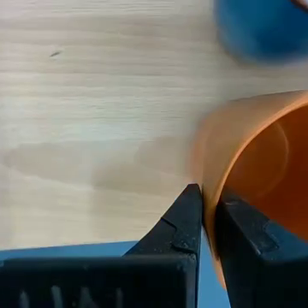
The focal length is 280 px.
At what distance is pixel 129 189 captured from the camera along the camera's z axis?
0.200 metres

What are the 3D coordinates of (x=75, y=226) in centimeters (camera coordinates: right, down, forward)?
(-5.4, 5.1, 20.3)

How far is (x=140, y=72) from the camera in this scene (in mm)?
197

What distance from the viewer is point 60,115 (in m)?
0.200

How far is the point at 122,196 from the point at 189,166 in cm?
5.2

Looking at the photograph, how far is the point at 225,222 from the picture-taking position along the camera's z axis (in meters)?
0.082

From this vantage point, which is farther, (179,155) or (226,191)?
(179,155)

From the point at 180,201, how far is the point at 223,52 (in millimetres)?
143

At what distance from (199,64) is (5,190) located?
0.161 meters

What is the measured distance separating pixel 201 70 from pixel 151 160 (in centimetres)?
7.3

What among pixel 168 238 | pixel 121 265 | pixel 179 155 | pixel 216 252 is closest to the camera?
pixel 121 265

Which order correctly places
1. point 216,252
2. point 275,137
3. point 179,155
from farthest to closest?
point 179,155 > point 275,137 > point 216,252

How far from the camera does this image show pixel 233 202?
86 millimetres

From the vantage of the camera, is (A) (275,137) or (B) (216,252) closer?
(B) (216,252)

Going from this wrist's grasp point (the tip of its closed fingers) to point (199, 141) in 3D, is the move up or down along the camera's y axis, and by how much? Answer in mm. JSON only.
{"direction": "up", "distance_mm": 28}

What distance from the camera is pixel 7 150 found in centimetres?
20.3

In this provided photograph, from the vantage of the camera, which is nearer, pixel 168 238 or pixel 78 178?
pixel 168 238

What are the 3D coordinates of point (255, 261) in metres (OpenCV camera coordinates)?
(0.023, 0.024, 0.059)

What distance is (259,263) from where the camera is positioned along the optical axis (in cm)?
5.7

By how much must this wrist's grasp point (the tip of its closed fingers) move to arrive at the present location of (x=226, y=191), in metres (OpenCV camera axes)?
(0.002, -0.006, -0.012)

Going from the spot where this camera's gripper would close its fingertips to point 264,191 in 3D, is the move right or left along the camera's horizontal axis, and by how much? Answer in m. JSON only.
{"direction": "right", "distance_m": 0.053}

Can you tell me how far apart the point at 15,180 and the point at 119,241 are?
84 millimetres

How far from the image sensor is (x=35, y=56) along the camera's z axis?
0.654 feet

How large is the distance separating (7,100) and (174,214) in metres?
0.170

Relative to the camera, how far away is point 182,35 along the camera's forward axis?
0.638 ft

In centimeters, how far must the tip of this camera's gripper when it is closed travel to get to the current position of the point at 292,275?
6.3

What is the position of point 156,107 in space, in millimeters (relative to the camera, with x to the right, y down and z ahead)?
(3, -33, 197)
